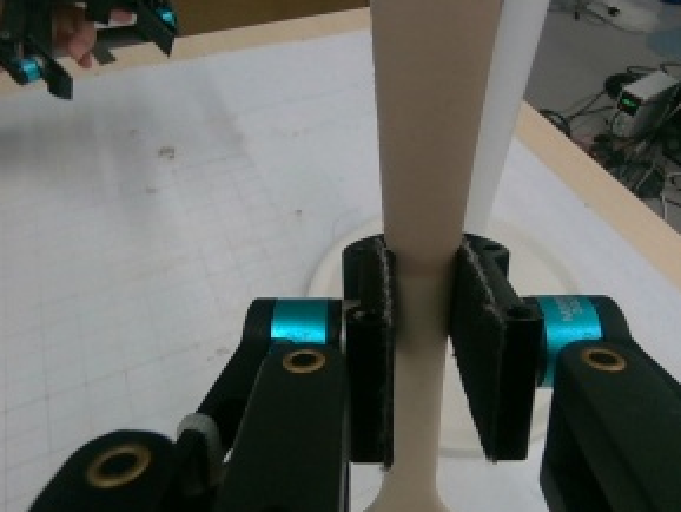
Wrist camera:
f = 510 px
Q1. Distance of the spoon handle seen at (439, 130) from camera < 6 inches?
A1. yes

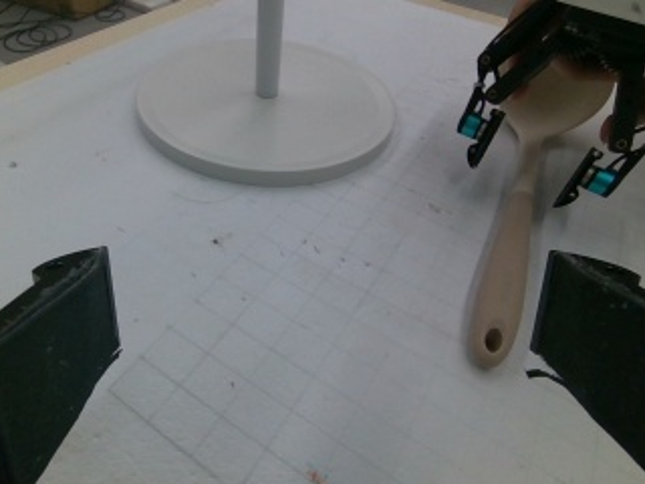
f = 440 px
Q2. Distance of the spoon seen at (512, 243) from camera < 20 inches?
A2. yes

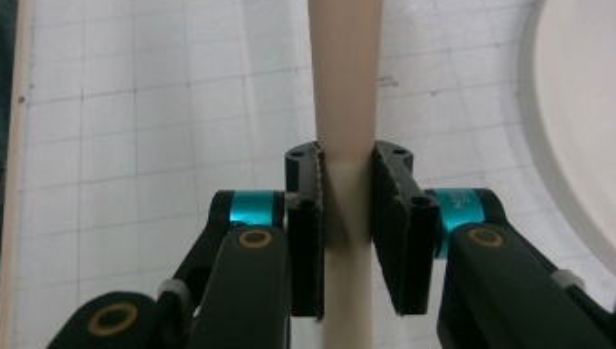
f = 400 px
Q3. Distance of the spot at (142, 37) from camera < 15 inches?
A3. yes

